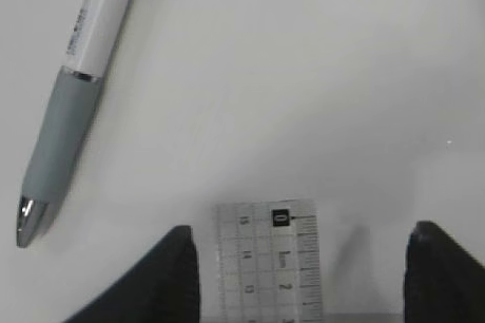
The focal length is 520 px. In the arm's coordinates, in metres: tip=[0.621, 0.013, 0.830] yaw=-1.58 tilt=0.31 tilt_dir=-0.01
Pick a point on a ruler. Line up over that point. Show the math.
Ruler: at (271, 303)
Where the gripper would land: (297, 200)
Error right in the image ≈ -0.008 m
Error up in the image ≈ -0.031 m
Image right, in the arm's axes = (cos(yaw), sin(yaw)) = (cos(-1.58), sin(-1.58)) = (-0.009, -1.000)
Image up, in the arm's axes = (-sin(yaw), cos(yaw)) = (1.000, -0.009)
Move = error right × image right + error up × image up = -0.008 × (-0.009, -1.000) + (-0.031) × (1.000, -0.009) = (-0.031, 0.008) m
Target = tip + move = (0.621, 0.013) + (-0.031, 0.008) = (0.590, 0.021) m
Distance to move = √((-0.031)² + 0.008²) = 0.032 m
Lined up already (within 0.02 m)? 0.032 ≥ 0.02, so no
